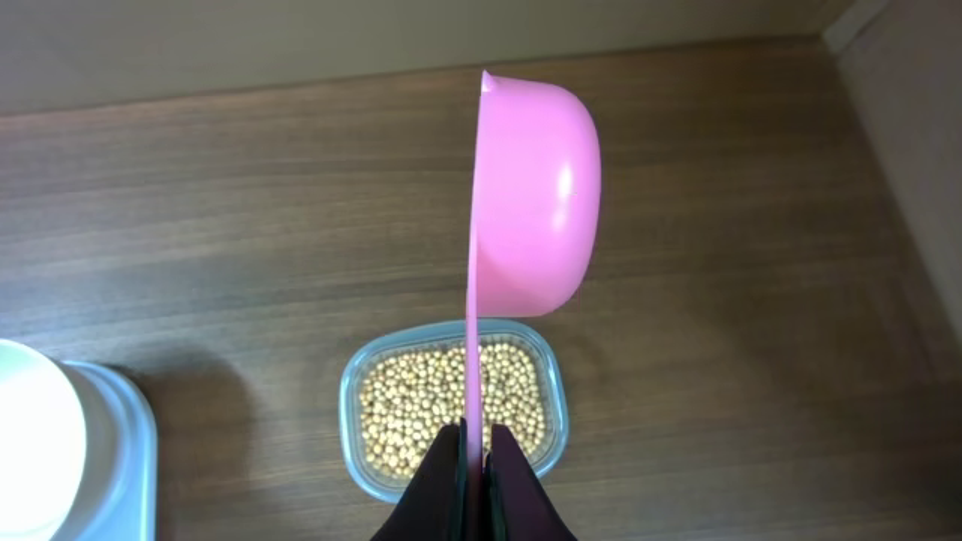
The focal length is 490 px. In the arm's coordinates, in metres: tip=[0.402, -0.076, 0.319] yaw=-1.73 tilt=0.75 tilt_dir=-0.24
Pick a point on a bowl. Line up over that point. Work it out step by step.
Bowl: pixel (439, 335)
Going straight down, the gripper lands at: (448, 436)
Error right in the picture ≈ -0.009 m
Error up in the picture ≈ 0.071 m
Picture right, in the arm's axes = (cos(yaw), sin(yaw)) = (cos(-1.73), sin(-1.73)) = (-0.159, -0.987)
Picture up, in the arm's axes = (-sin(yaw), cos(yaw)) = (0.987, -0.159)
Move = error right * picture right + error up * picture up = -0.009 * (-0.159, -0.987) + 0.071 * (0.987, -0.159) = (0.072, -0.002) m
New position = tip + move = (0.402, -0.076) + (0.072, -0.002) = (0.474, -0.078) m
Length of the move = sqrt(0.072^2 + (-0.002)^2) = 0.072 m
Lined up already (within 0.02 m)? 0.072 >= 0.02, so no
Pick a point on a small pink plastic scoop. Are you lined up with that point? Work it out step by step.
Small pink plastic scoop: pixel (535, 196)
Going straight down, the gripper lands at: (448, 436)
Error right in the picture ≈ 0.013 m
Error up in the picture ≈ 0.055 m
Picture right, in the arm's axes = (cos(yaw), sin(yaw)) = (cos(-1.73), sin(-1.73)) = (-0.159, -0.987)
Picture up, in the arm's axes = (-sin(yaw), cos(yaw)) = (0.987, -0.159)
Move = error right * picture right + error up * picture up = 0.013 * (-0.159, -0.987) + 0.055 * (0.987, -0.159) = (0.052, -0.022) m
New position = tip + move = (0.402, -0.076) + (0.052, -0.022) = (0.454, -0.098) m
Length of the move = sqrt(0.052^2 + (-0.022)^2) = 0.056 m
Lined up (within 0.02 m)? 0.056 >= 0.02, so no
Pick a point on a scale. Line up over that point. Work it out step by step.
Scale: pixel (122, 519)
Going straight down, the gripper lands at: (448, 436)
Error right in the picture ≈ -0.242 m
Error up in the picture ≈ -0.061 m
Picture right, in the arm's axes = (cos(yaw), sin(yaw)) = (cos(-1.73), sin(-1.73)) = (-0.159, -0.987)
Picture up, in the arm's axes = (-sin(yaw), cos(yaw)) = (0.987, -0.159)
Move = error right * picture right + error up * picture up = -0.242 * (-0.159, -0.987) + (-0.061) * (0.987, -0.159) = (-0.022, 0.249) m
New position = tip + move = (0.402, -0.076) + (-0.022, 0.249) = (0.380, 0.173) m
Length of the move = sqrt((-0.022)^2 + 0.249^2) = 0.250 m
Lined up already (within 0.02 m)? 0.250 >= 0.02, so no
